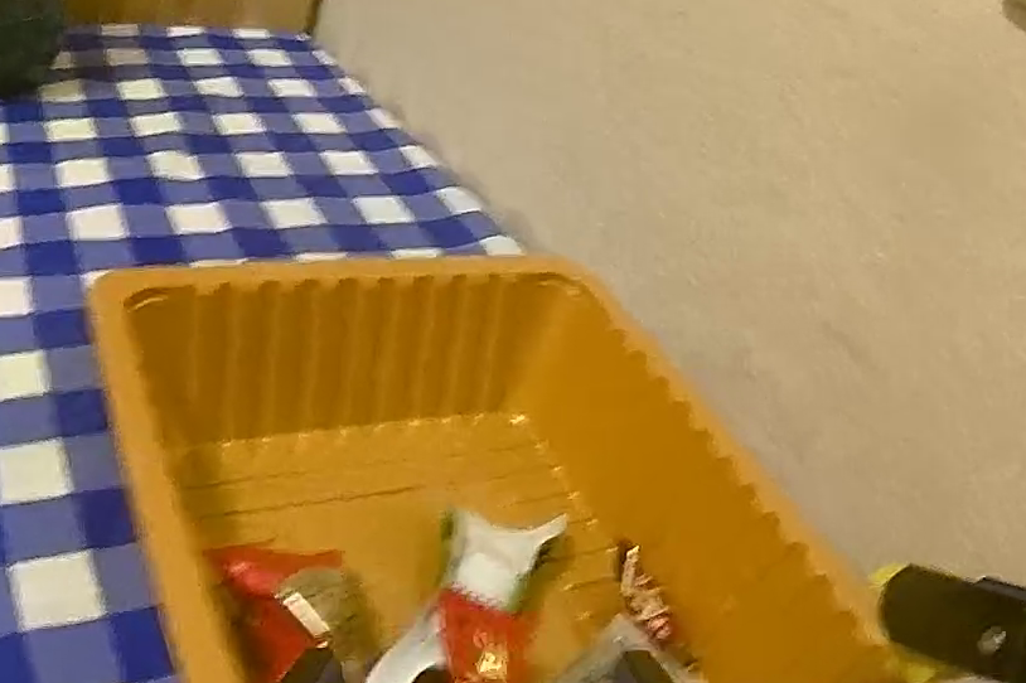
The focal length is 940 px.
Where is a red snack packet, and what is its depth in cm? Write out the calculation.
Position in the image: (482, 642)
Edge pixels: (448, 676), (527, 668)
Span in pixels = √((527 - 448)² + (676 - 668)²) = 79 px
Physical span ≈ 2.3 cm
Distance from the camera = focal length · physical span / span in pixels = 940 · 2.3 / 79 = 27.4 cm
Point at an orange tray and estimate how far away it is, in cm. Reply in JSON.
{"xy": [349, 402], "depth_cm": 38.1}
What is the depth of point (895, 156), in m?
0.342
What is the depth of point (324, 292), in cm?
35.1
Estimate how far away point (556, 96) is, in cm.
50.5
